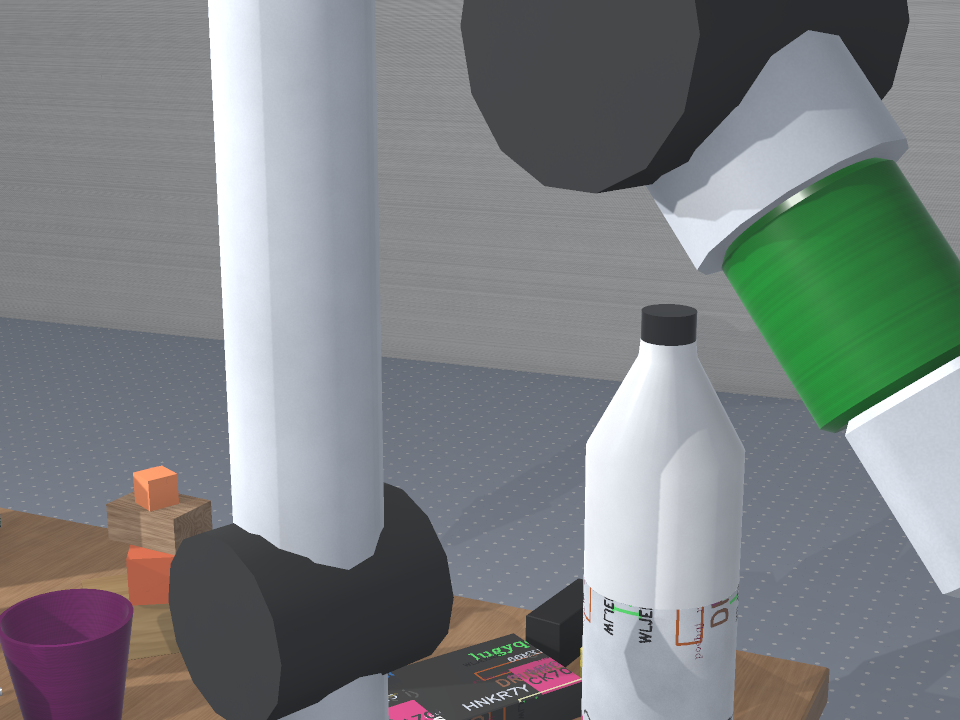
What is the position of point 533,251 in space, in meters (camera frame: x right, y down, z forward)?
(0.151, -0.307, 4.150)

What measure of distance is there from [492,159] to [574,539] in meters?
1.44

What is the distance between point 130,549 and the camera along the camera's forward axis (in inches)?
41.87

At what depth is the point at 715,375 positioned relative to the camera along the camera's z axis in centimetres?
404.5

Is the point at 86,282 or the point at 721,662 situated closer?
the point at 721,662

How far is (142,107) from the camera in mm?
4501

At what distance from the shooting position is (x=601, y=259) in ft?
13.39

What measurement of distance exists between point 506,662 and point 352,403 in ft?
1.30

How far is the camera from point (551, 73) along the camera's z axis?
435 millimetres

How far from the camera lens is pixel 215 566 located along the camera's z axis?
0.68 metres

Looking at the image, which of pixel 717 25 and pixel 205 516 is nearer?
pixel 717 25

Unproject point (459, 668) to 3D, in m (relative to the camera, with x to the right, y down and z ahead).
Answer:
(-0.014, 0.210, 1.000)

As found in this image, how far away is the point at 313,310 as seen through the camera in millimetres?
645

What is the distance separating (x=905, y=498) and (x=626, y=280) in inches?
145.21

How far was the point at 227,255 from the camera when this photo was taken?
653 millimetres

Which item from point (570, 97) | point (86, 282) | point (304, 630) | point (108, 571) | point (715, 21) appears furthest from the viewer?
point (86, 282)

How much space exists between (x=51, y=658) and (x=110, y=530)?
166 millimetres
